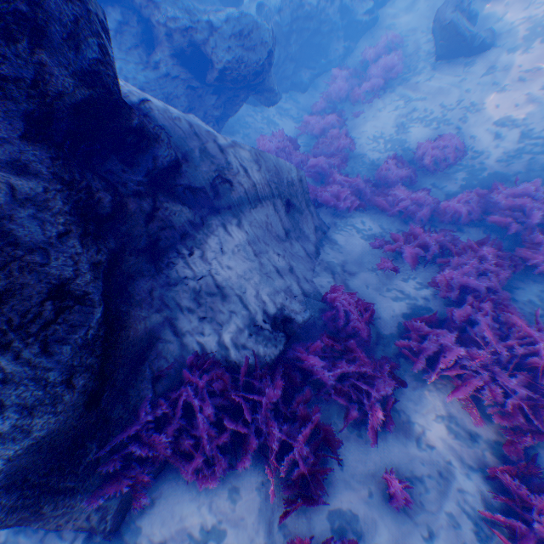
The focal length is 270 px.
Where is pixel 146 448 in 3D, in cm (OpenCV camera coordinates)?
(-148, 209, 322)

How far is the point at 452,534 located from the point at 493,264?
4.56 m

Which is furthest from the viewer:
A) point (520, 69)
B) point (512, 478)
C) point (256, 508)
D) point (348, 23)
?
point (348, 23)

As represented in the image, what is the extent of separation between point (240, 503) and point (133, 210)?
4.11 m

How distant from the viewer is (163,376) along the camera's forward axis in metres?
3.84

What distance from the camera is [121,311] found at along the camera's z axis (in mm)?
3484

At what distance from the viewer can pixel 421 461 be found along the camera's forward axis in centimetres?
393

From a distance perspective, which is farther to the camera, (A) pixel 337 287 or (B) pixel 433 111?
(B) pixel 433 111

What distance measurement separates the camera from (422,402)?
14.5 ft

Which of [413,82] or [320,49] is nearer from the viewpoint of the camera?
[413,82]

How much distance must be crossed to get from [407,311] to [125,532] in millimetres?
5472

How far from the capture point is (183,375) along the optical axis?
3.92 metres

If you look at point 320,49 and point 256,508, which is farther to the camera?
point 320,49

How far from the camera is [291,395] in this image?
4.15 m

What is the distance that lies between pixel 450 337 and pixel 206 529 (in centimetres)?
445

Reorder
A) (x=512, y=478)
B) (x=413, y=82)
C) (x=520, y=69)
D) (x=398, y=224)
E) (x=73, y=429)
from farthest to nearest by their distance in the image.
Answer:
(x=413, y=82) → (x=520, y=69) → (x=398, y=224) → (x=512, y=478) → (x=73, y=429)

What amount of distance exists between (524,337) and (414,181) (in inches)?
220

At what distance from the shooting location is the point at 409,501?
3504 millimetres

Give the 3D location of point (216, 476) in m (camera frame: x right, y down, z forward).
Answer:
(-0.69, 2.52, 3.36)

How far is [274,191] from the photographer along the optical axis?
557 cm

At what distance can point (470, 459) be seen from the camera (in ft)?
12.8

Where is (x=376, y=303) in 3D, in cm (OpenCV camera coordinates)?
(218, 65, 568)

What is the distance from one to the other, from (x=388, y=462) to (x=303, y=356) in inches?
74.3
